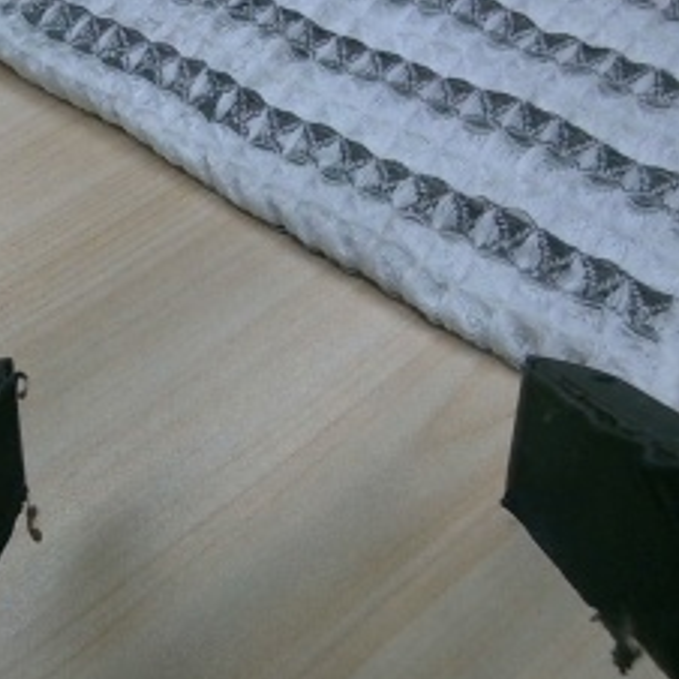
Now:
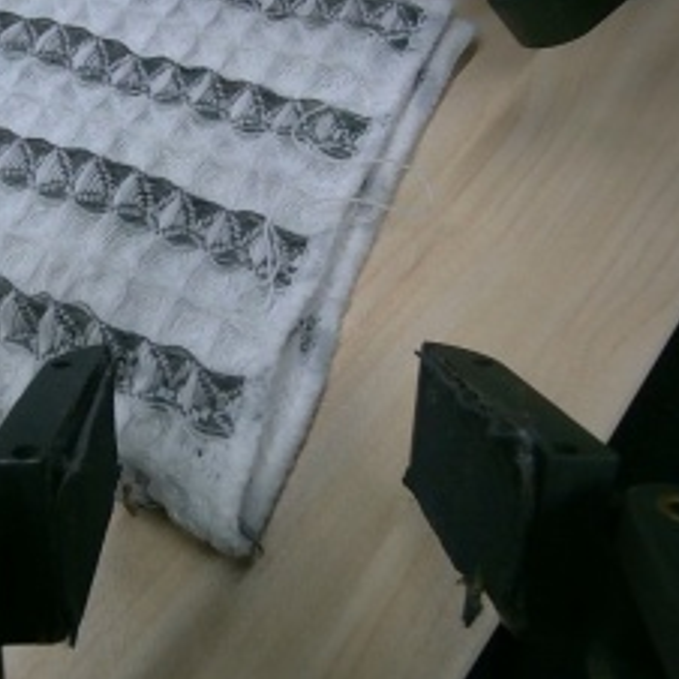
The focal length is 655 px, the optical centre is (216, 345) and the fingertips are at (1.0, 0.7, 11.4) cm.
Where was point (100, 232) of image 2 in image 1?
[529, 160]
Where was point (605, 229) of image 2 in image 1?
out of view
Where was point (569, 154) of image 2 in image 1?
out of view
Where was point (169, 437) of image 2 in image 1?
[607, 329]
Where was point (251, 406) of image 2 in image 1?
out of view
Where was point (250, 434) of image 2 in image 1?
[678, 343]
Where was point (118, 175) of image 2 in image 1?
[538, 120]
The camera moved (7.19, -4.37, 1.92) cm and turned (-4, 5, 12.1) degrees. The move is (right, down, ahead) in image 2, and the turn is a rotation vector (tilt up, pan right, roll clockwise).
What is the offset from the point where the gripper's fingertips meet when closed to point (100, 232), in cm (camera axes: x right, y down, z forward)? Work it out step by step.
In image 1: (529, 160)
Lens distortion: small
Corrected for the turn = (529, 160) rotated by (4, -5, -12.1) degrees = (419, 62)
Parallax in x = 419 - 100 = 319 px
Pixels from centre = 419 - 216 = 203 px
Depth = (focal length * move right - pixels from centre * move ahead) / parallax = (655 * 7.19 - 203 * 1.92) / 319 = (4709.45 - 389.76) / 319 = 4319.69 / 319 = 13.5 cm
Right of the camera = (x - centre x) * depth / focal length = (100 - 216) * 13.5 / 655 = -2.4 cm
Down from the camera = (y - centre y) * depth / focal length = (232 - 345) * 13.5 / 655 = -2.3 cm
Offset = (right, down, depth) - fingertips = (-2.4, -2.3, 13.5) - (1.0, 0.7, 11.4) = (-3.4, -3.0, 2.1) cm
Is that point where the fingertips would close? no
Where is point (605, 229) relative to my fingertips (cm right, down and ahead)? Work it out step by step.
In image 1: out of view, so can't triangulate
Estimated depth ~ 13.3 cm
Right of the camera = (x - centre x) * depth / focal length = (605 - 216) * 13.3 / 655 = 7.9 cm
Down from the camera = (y - centre y) * depth / focal length = (229 - 345) * 13.3 / 655 = -2.4 cm
Offset = (right, down, depth) - fingertips = (7.9, -2.4, 13.3) - (1.0, 0.7, 11.4) = (6.9, -3.1, 1.9) cm
Is that point where the fingertips would close? no
